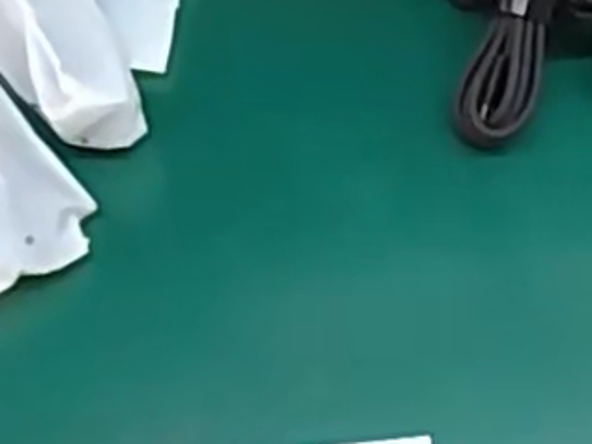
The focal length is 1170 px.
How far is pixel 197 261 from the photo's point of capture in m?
0.46

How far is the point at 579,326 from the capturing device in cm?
42.0

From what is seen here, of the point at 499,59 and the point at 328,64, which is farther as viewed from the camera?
the point at 328,64

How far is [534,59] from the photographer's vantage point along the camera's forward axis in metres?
0.44

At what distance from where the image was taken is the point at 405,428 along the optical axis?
0.42m

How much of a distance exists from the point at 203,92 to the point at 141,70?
0.085 ft

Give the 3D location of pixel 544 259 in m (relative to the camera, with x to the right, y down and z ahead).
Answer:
(0.093, 0.014, 0.435)

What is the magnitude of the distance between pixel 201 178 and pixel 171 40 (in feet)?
0.20

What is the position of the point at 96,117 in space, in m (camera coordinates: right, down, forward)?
(-0.073, -0.039, 0.444)

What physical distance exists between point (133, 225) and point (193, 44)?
8.2 cm

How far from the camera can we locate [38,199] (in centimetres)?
43.7

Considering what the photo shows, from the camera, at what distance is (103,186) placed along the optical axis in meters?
0.47

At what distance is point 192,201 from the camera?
0.47 meters

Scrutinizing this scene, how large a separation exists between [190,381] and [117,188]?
0.267 ft

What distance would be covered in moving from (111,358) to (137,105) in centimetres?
9.6

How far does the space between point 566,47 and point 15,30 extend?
8.83 inches

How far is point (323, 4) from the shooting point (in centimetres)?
50.4

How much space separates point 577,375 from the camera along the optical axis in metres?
0.41

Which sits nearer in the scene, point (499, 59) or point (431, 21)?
point (499, 59)

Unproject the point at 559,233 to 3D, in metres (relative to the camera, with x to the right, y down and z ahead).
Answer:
(0.100, 0.005, 0.440)
